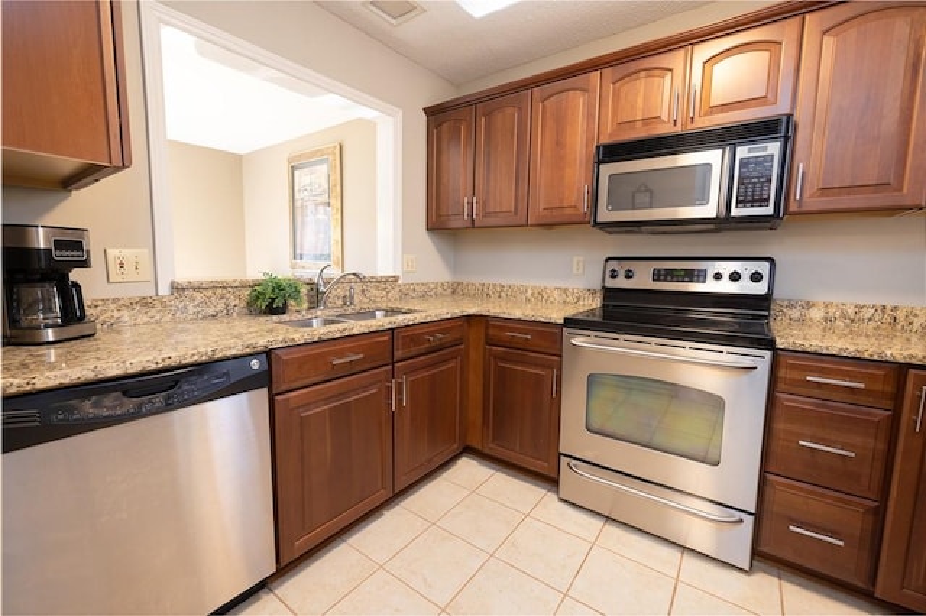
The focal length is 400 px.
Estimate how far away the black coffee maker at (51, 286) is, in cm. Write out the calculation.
Edge pixels: (49, 225), (49, 344)
Actual size ≈ 33.4 cm
Apparent size = 344 - 225 = 119 px
Depth = focal length * actual size / apparent size = 400 * 33.4 / 119 = 112.3 cm
